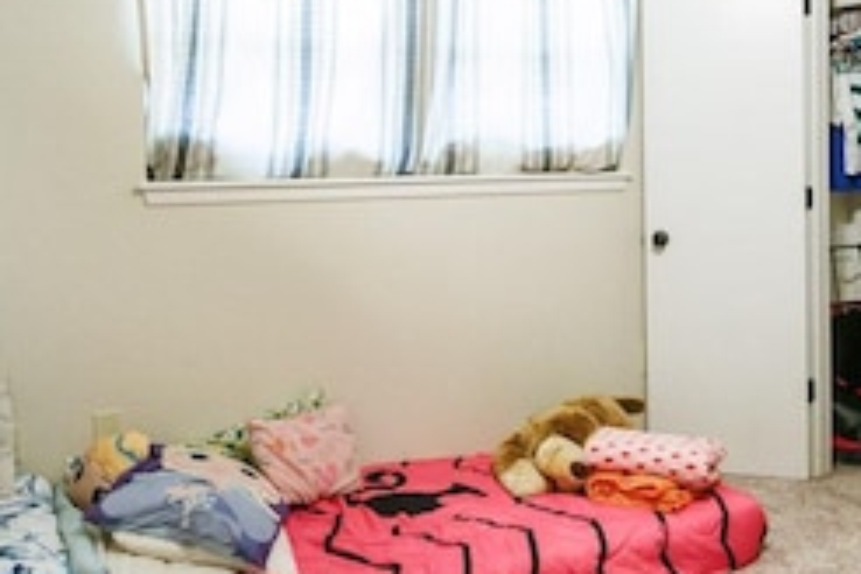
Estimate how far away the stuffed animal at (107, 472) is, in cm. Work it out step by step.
Edges: (65, 495), (144, 433)
True size ≈ 28.7 cm
Apparent size = √((144 - 65)² + (495 - 433)²) = 100 px
Focal length ≈ 1000 px
Distance = focal length × true size / apparent size = 1000 × 28.7 / 100 = 287.0 cm
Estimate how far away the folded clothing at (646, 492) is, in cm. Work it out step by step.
Edges: (583, 481), (694, 500)
True size ≈ 35.3 cm
Apparent size = √((694 - 583)² + (500 - 481)²) = 113 px
Distance = focal length × true size / apparent size = 1000 × 35.3 / 113 = 312.4 cm
